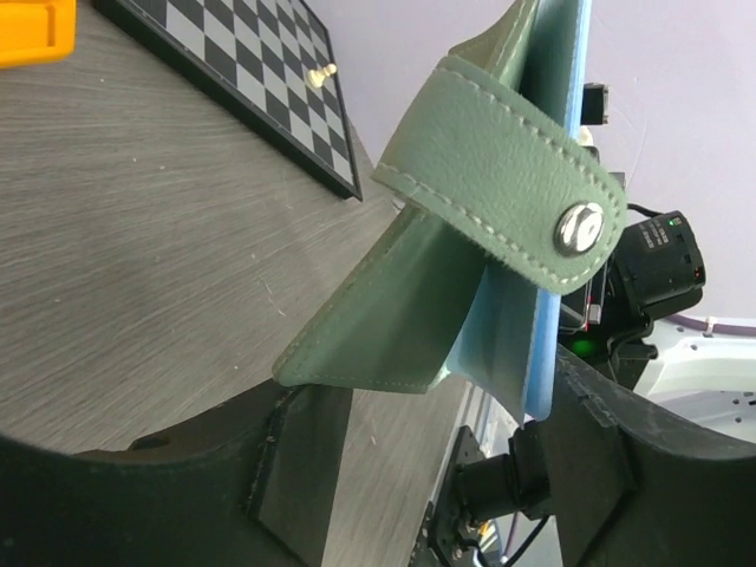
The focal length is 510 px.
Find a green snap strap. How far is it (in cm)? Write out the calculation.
Pixel: (483, 162)
Edge pixels: (408, 111), (613, 245)
Span in pixels = √((613 - 408)² + (245 - 111)²) = 245 px
Actual span ≈ 4.2 cm
Distance = focal length · actual span / span in pixels = 510 · 4.2 / 245 = 8.7 cm
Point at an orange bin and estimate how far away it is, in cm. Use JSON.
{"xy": [7, 32], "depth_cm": 24.0}
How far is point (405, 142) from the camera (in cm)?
8.4
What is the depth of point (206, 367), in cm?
32.1
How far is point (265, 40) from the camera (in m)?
0.534
